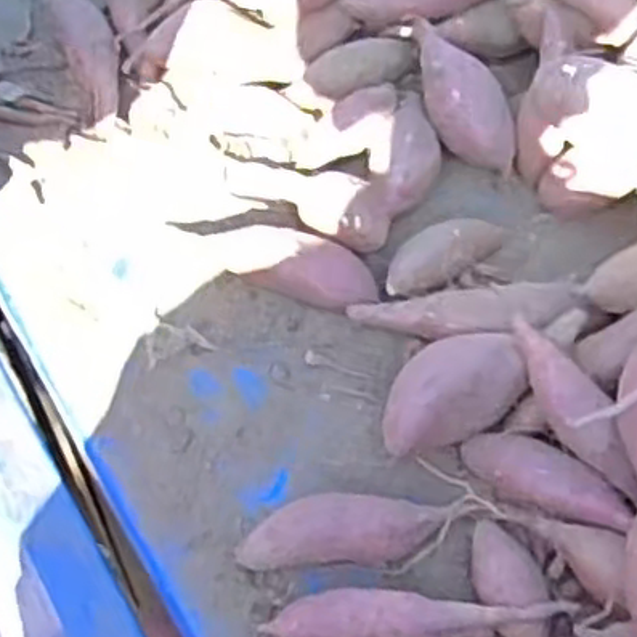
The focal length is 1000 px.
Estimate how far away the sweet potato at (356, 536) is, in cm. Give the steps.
Edges: (235, 557), (477, 508)
Actual size ≈ 14.2 cm
Apparent size = √((477 − 235)² + (557 − 508)²) = 247 px
Depth = focal length × actual size ÷ apparent size = 1000 × 14.2 ÷ 247 = 57.5 cm
